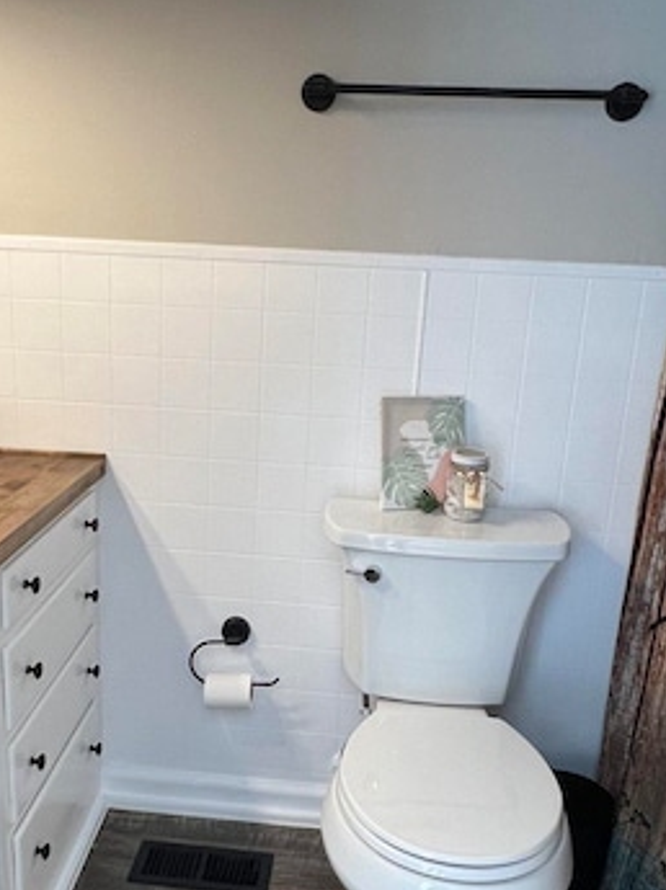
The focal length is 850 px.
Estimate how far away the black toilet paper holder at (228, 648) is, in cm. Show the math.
Edge pixels: (191, 676), (277, 677)
Actual span ~ 18.7 cm
Span in pixels = sqrt((277 - 191)**2 + (677 - 676)**2) = 86 px
Depth = focal length * actual span / span in pixels = 850 * 18.7 / 86 = 184.8 cm
